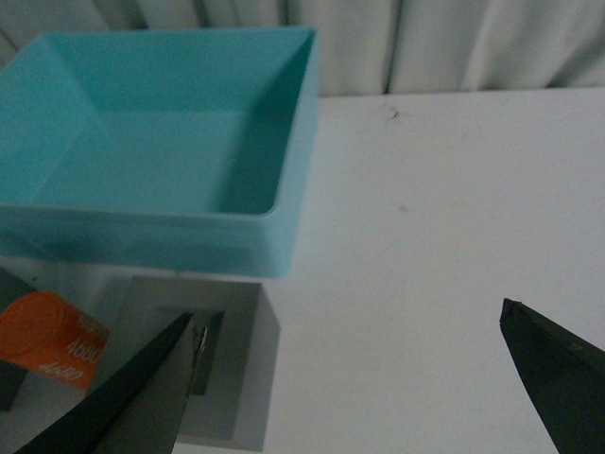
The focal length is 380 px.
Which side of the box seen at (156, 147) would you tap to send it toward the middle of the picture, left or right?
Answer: left
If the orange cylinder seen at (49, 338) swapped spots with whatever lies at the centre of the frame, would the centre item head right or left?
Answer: left
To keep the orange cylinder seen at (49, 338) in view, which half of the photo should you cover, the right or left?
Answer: right
